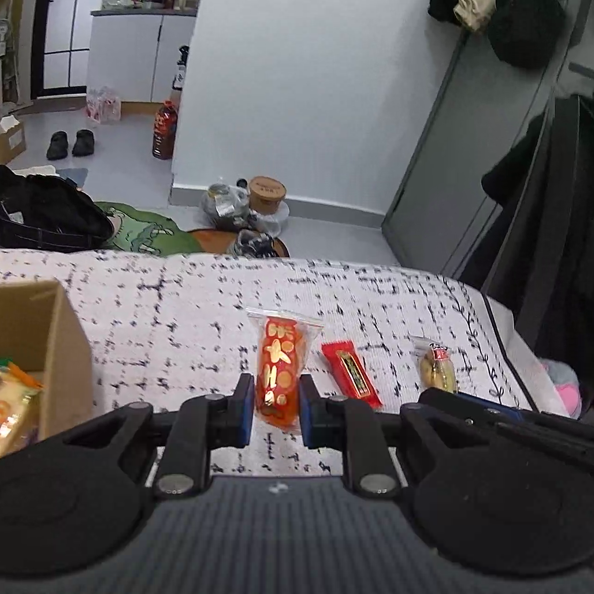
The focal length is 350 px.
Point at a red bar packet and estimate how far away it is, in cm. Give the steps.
Pixel: (350, 373)
Opposite edges: (336, 382), (364, 369)
Size in the image = √((364 − 336)² + (382 − 369)²) = 31 px
Physical size ≈ 2.7 cm
Depth = focal length × physical size / size in the image = 350 × 2.7 / 31 = 30.5 cm
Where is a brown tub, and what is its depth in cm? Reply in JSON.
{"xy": [267, 192], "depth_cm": 118.8}
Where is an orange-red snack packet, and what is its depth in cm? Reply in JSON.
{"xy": [283, 369], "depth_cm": 14.3}
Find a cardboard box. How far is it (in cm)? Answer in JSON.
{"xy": [2, 324], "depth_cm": 19.6}
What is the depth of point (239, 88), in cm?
103.3
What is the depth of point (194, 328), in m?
0.31
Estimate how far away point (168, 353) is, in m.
0.29
